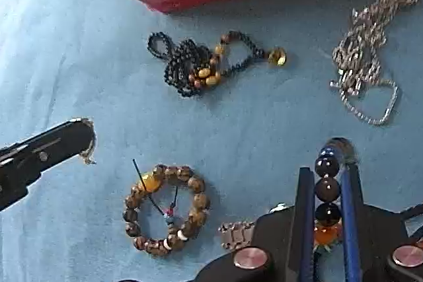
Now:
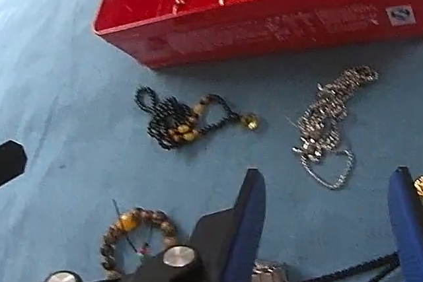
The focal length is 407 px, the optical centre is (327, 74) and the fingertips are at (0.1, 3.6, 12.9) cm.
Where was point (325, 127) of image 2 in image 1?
[364, 57]
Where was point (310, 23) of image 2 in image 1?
out of view
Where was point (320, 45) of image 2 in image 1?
out of view
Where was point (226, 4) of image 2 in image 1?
out of view
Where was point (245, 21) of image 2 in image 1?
out of view
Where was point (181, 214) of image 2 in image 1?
[208, 166]
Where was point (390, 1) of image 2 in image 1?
out of view
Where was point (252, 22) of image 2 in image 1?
out of view
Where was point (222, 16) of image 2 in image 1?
out of view
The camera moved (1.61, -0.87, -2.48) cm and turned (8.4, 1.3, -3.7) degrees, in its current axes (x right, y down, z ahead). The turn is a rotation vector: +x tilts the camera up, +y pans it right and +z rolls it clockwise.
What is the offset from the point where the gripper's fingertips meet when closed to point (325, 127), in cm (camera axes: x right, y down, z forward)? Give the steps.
In image 1: (364, 57)
Lens distortion: small
With the camera's turn undone = (364, 57) rotated by (-8.4, -1.3, 3.7) degrees = (354, 119)
Parallax in x = 354 − 325 = 29 px
Pixels from centre = 354 − 327 = 27 px
Depth = (focal length × move right − pixels from centre × move ahead) ÷ parallax = (407 × 1.61 − 27 × (-2.48)) ÷ 29 = (655.27 − (-66.96)) ÷ 29 = 722.23 ÷ 29 = 24.9 cm
Right of the camera = (x − centre x) × depth ÷ focal length = (325 − 327) × 24.9 ÷ 407 = -0.1 cm
Down from the camera = (y − centre y) × depth ÷ focal length = (127 − 74) × 24.9 ÷ 407 = 3.2 cm
Offset = (right, down, depth) − fingertips = (-0.1, 3.2, 24.9) − (0.1, 3.6, 12.9) = (-0.2, -0.4, 12.0) cm
Between the fingers? no
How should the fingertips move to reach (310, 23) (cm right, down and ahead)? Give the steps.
In image 1: out of view, so can't triangulate
Estimated depth ≈ 24.6 cm
Right of the camera = (x − centre x) × depth ÷ focal length = (310 − 327) × 24.6 ÷ 407 = -1.0 cm
Down from the camera = (y − centre y) × depth ÷ focal length = (23 − 74) × 24.6 ÷ 407 = -3.1 cm
Offset = (right, down, depth) − fingertips = (-1.0, -3.1, 24.6) − (0.1, 3.6, 12.9) = (-1.1, -6.7, 11.7) cm
Between the fingers? no
